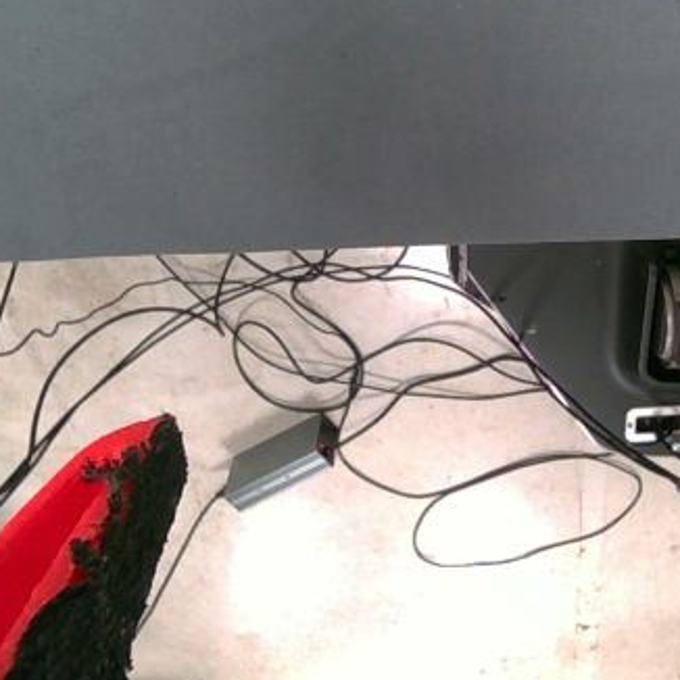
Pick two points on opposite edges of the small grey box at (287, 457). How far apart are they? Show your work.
Real span: about 21.3 cm
Edges: (226, 488), (336, 433)
Apparent span = sqrt((336 - 226)^2 + (488 - 433)^2) = 123 px
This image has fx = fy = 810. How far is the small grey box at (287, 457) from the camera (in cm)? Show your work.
Depth = focal length * real span / apparent span = 810 * 21.3 / 123 = 140.3 cm
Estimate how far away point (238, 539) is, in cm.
156.5
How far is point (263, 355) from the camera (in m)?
1.34
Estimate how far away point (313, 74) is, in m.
0.23
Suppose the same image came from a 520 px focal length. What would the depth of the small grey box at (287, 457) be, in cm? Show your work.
Depth = focal length * real span / apparent span = 520 * 21.3 / 123 = 90.0 cm
